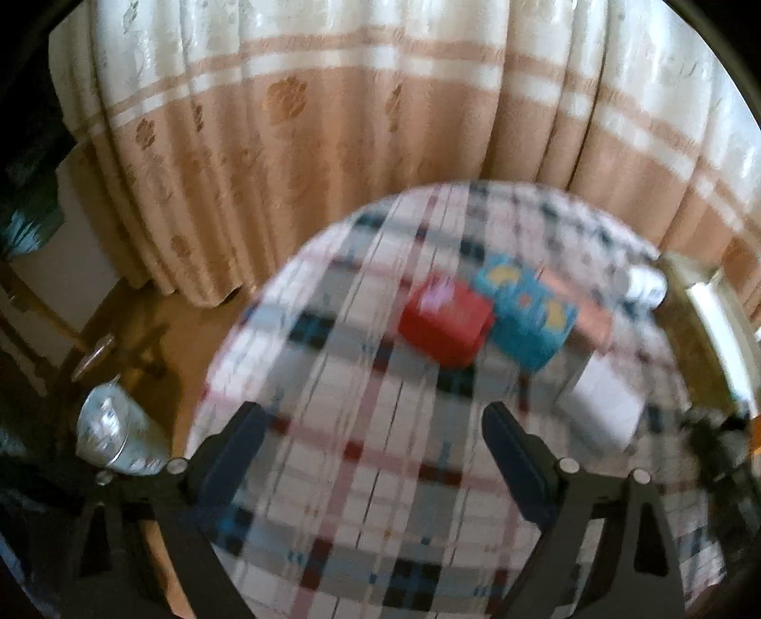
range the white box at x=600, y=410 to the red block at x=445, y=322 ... 10 centimeters
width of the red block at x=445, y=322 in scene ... 4 centimeters
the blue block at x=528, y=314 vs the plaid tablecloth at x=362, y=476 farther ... the blue block
